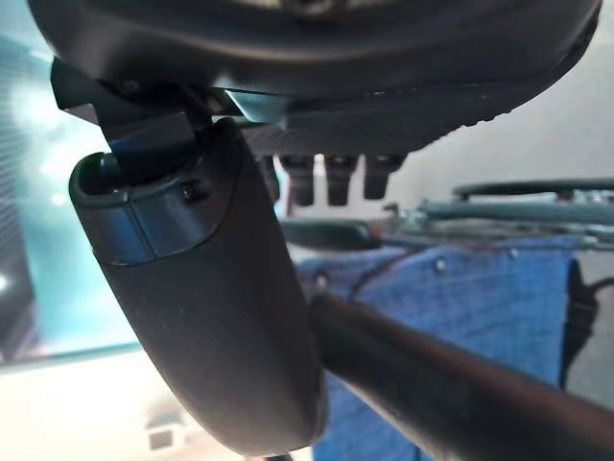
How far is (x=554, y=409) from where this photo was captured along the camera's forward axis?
0.069 meters

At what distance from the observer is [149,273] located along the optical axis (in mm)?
58

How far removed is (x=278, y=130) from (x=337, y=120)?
0.060ft

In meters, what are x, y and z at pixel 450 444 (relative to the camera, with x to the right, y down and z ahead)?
(0.037, 0.052, 0.072)

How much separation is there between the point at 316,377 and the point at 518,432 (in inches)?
1.94

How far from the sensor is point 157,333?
6.4 cm

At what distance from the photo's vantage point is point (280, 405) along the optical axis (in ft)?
0.241

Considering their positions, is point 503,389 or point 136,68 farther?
point 503,389

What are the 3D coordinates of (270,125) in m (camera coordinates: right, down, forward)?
(-0.009, -0.030, 0.075)

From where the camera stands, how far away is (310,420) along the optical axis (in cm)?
7.7

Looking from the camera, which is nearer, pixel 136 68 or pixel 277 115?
pixel 136 68

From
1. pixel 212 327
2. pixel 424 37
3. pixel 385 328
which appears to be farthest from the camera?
pixel 385 328

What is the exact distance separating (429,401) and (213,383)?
55 mm

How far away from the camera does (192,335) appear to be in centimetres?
6.4

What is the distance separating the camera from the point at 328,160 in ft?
0.495

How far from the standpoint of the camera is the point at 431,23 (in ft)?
0.132

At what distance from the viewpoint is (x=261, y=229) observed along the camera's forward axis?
0.061 m

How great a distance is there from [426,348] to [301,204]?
12.3cm

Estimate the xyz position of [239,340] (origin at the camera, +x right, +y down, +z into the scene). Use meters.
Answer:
(-0.015, 0.023, 0.065)

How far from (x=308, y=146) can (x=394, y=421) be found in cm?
8.8

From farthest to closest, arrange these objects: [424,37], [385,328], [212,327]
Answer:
[385,328]
[212,327]
[424,37]

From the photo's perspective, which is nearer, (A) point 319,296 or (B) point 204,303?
(B) point 204,303
